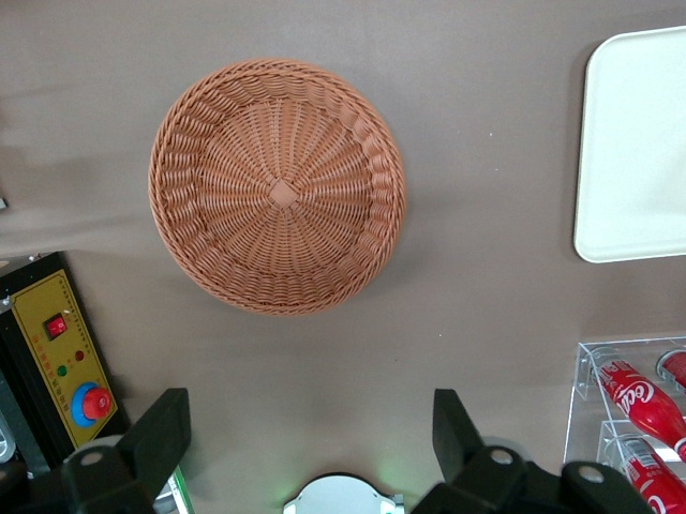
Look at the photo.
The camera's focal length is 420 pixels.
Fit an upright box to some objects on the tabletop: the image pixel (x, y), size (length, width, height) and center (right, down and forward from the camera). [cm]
- round wicker basket: [278, 187], [28.0, 28.0, 5.9], [-7.5, -7.5, 49.6] cm

